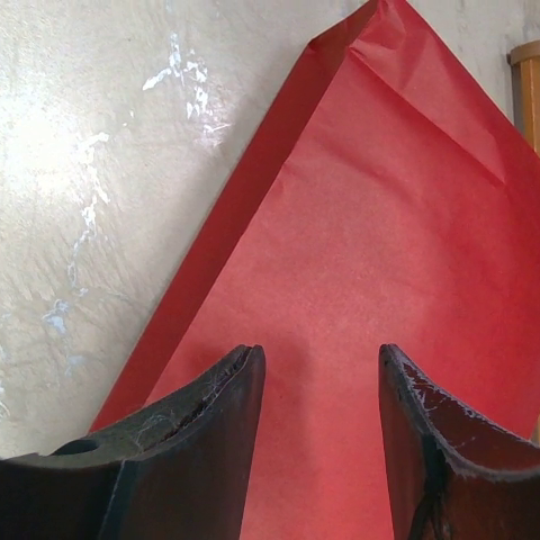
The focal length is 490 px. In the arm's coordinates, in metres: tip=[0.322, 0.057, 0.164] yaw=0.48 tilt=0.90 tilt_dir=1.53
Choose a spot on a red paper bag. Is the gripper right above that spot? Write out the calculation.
Red paper bag: at (397, 231)
Spot straight below the gripper: (242, 319)
Error right in the image ≈ 0.078 m
Error up in the image ≈ 0.037 m
Image right, in the arm's axes = (cos(yaw), sin(yaw)) = (cos(0.48), sin(0.48)) = (0.887, 0.462)
Image up, in the arm's axes = (-sin(yaw), cos(yaw)) = (-0.462, 0.887)
Move = error right × image right + error up × image up = 0.078 × (0.887, 0.462) + 0.037 × (-0.462, 0.887) = (0.052, 0.069) m
New position = tip + move = (0.322, 0.057) + (0.052, 0.069) = (0.374, 0.126) m
Length of the move = √(0.052² + 0.069²) = 0.086 m
Lined up (within 0.02 m)? 0.086 ≥ 0.02, so no
